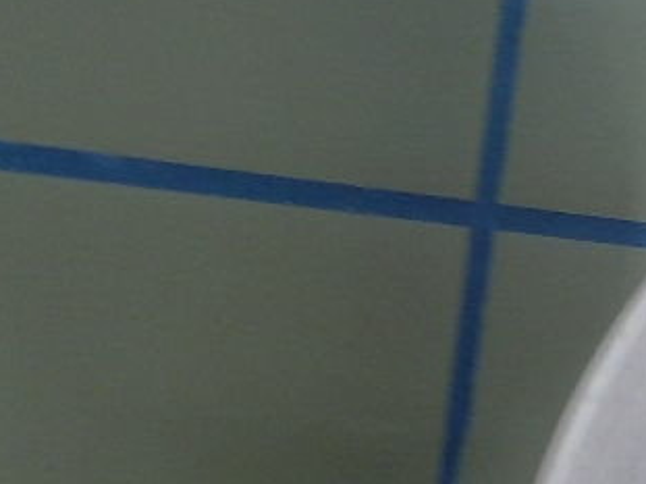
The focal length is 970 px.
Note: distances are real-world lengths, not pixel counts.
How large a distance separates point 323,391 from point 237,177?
79 mm

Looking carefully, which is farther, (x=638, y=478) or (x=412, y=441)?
(x=412, y=441)

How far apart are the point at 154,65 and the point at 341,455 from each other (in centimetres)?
14.7

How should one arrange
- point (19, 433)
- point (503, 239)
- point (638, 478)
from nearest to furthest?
point (638, 478) < point (19, 433) < point (503, 239)

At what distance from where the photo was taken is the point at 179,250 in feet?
1.087

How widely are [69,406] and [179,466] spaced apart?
0.133ft

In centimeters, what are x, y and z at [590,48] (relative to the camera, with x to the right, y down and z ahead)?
(9.9, -7.2, 35.1)

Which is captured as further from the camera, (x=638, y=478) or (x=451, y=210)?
(x=451, y=210)

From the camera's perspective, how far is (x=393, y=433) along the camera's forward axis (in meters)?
0.338

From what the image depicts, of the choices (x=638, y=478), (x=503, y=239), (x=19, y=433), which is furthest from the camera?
(x=503, y=239)

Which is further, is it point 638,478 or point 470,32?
point 470,32

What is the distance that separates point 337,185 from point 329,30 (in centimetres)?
5.5

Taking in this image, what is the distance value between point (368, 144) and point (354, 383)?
0.274 feet

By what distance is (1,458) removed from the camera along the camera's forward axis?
12.70 inches

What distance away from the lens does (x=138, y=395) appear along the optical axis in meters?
0.327

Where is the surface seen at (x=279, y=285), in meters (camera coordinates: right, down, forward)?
(-0.015, 0.015, 0.335)

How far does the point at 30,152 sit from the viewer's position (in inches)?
12.86

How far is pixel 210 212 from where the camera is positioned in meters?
0.333

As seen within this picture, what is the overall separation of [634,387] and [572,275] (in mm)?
182

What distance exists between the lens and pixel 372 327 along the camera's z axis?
1.109 feet

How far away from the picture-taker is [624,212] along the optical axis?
351 mm

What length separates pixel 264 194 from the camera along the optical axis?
0.335 meters

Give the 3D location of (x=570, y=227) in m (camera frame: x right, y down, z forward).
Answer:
(0.091, -0.005, 0.348)
